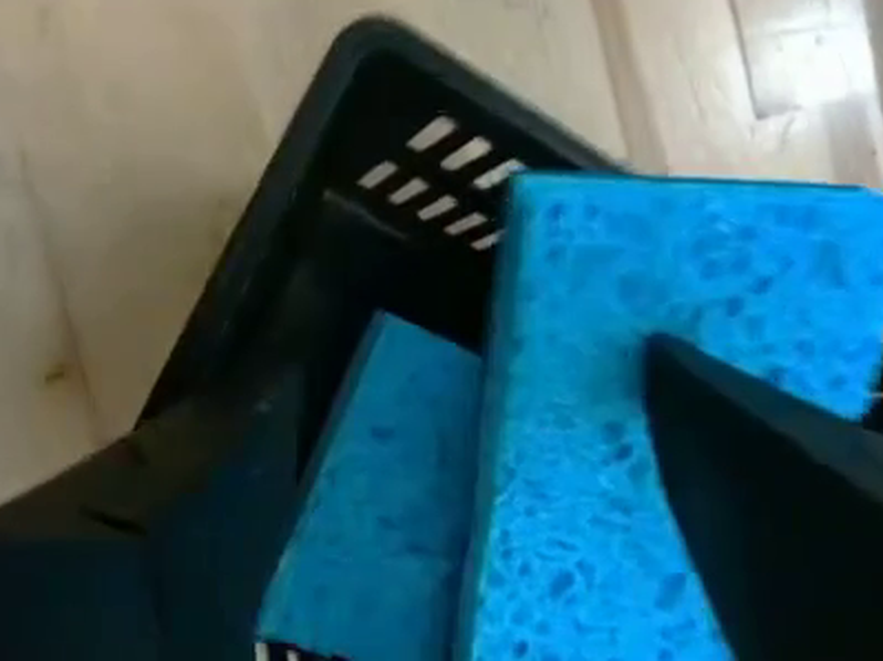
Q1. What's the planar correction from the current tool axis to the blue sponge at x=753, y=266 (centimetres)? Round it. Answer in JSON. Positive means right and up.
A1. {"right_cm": 4, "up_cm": 2}

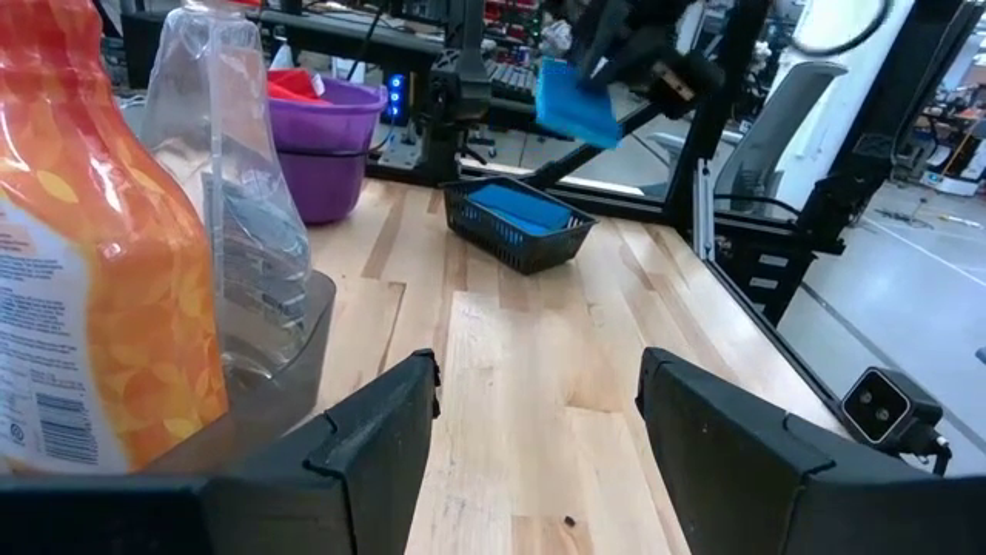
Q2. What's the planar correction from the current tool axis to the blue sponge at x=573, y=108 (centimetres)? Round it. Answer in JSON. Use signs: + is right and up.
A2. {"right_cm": 5, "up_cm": 5}

